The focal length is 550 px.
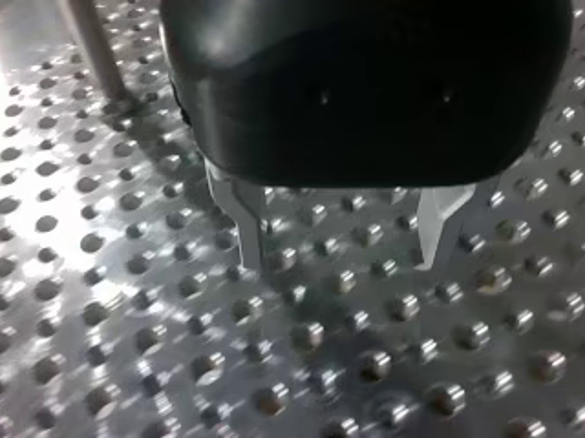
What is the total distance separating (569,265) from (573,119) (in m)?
0.067

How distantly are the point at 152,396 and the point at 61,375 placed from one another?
2.8 cm

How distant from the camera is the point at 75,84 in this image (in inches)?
9.63

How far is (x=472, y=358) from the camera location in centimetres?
14.7

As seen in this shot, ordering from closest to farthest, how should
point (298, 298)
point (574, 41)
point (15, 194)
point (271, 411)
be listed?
point (271, 411), point (298, 298), point (15, 194), point (574, 41)

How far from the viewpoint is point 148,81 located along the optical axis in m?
0.243

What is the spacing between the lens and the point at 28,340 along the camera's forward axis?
0.164m

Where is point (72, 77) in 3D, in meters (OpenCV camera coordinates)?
(-0.097, -0.062, 0.248)

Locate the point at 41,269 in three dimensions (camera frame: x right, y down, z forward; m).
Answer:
(-0.081, 0.016, 0.181)

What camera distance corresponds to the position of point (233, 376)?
0.150 meters

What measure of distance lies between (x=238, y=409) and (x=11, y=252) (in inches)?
3.84

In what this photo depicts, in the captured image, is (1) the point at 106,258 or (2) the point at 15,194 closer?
(1) the point at 106,258

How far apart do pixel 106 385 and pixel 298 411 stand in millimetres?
53

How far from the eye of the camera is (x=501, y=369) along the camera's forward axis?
14.4cm

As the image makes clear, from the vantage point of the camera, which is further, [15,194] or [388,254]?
[15,194]

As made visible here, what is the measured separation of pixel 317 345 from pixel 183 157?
0.093 m

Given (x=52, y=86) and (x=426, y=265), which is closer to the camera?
(x=426, y=265)

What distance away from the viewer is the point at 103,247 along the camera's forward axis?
18.4cm

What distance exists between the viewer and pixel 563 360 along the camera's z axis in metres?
0.144

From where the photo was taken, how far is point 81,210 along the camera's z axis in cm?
19.6

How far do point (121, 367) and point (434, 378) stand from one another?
0.281 ft

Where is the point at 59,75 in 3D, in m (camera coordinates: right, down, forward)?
(-0.103, -0.063, 0.251)

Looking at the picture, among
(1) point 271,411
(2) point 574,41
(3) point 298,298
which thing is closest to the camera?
(1) point 271,411
